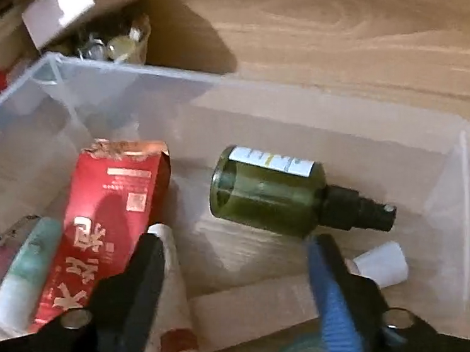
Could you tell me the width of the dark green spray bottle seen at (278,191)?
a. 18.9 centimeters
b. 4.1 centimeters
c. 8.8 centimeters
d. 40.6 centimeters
b
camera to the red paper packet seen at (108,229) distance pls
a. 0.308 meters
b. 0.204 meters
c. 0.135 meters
b
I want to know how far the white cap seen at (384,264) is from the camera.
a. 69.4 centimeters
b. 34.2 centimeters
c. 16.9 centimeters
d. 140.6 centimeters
c
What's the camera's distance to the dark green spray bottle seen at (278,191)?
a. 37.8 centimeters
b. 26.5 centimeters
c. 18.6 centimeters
c
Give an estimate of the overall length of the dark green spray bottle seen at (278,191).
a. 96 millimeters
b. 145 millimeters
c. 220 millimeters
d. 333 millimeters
a
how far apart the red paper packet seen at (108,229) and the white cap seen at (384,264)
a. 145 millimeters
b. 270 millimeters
a
